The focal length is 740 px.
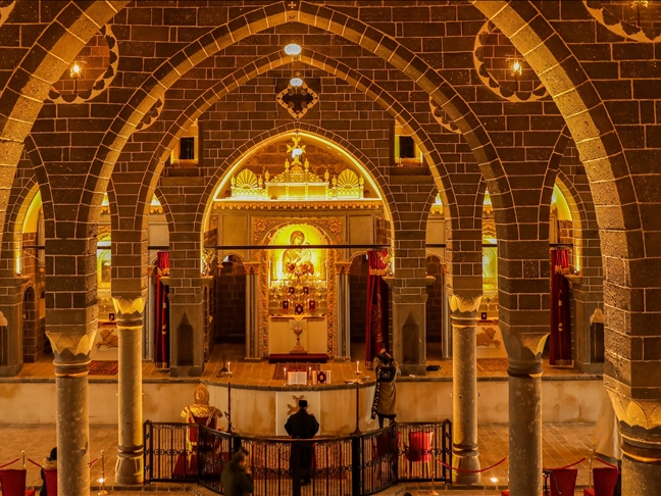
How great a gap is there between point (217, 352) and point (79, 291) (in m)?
10.4

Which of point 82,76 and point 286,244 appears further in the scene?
point 286,244

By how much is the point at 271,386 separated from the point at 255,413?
2.11 feet

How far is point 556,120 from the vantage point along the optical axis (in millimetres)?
8043

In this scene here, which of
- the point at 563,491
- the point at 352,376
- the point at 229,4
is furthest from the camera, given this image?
the point at 352,376

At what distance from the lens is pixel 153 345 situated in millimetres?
16630

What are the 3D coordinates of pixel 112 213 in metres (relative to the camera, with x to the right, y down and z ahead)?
(-3.07, -0.48, 10.31)

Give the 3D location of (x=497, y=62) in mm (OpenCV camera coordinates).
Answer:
(1815, -2019, 8197)

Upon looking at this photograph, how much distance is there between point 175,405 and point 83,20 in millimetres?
11189

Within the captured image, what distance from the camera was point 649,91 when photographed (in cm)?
513

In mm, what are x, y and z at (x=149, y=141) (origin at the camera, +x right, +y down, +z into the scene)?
(-2561, -1508, 10383)

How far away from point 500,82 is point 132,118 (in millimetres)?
4000

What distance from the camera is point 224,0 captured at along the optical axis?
25.3ft

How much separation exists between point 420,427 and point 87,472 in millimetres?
5582

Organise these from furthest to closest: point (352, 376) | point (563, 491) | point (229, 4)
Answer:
point (352, 376), point (563, 491), point (229, 4)

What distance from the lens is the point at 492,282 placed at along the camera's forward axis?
59.6 ft

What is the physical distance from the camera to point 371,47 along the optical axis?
26.6 ft

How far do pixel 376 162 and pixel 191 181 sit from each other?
3.88 meters

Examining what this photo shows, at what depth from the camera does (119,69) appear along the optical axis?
7.73 meters

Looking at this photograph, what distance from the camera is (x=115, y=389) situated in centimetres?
1491

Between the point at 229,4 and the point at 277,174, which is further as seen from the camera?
the point at 277,174

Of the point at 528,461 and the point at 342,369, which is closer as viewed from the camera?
the point at 528,461

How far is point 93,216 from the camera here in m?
8.15
